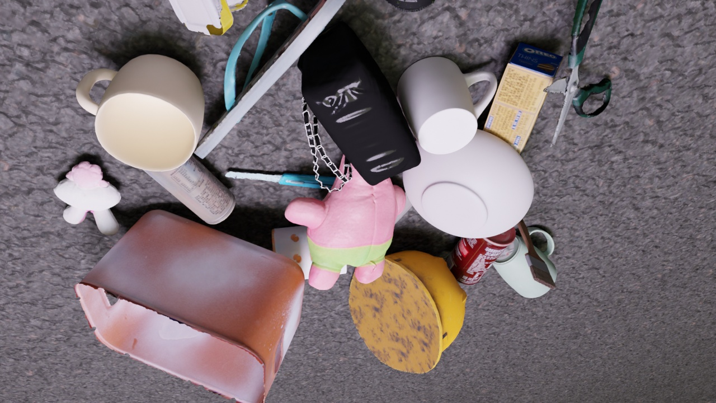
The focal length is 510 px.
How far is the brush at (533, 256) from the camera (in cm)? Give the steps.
Edge pixels: (520, 220), (551, 288)
Physical span across the line of sight ≈ 11.7 cm
Span in the image = sqrt((551 - 520)^2 + (288 - 220)^2) = 75 px
Distance from the camera = focal length * physical span / span in the image = 510 * 11.7 / 75 = 79.6 cm
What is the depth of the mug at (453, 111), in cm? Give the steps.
Edge pixels: (397, 89), (496, 89)
Physical span across the line of sight ≈ 11.5 cm
Span in the image = 496 - 397 = 99 px
Distance from the camera = focal length * physical span / span in the image = 510 * 11.5 / 99 = 59.2 cm
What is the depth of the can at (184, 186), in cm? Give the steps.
Edge pixels: (150, 170), (214, 224)
Physical span across the line of sight ≈ 10.6 cm
Span in the image = sqrt((214 - 150)^2 + (224 - 170)^2) = 84 px
Distance from the camera = focal length * physical span / span in the image = 510 * 10.6 / 84 = 64.4 cm
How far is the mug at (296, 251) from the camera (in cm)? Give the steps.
Edge pixels: (305, 226), (305, 279)
Physical span across the line of sight ≈ 8.0 cm
Span in the image = 279 - 226 = 53 px
Distance from the camera = focal length * physical span / span in the image = 510 * 8.0 / 53 = 77.0 cm
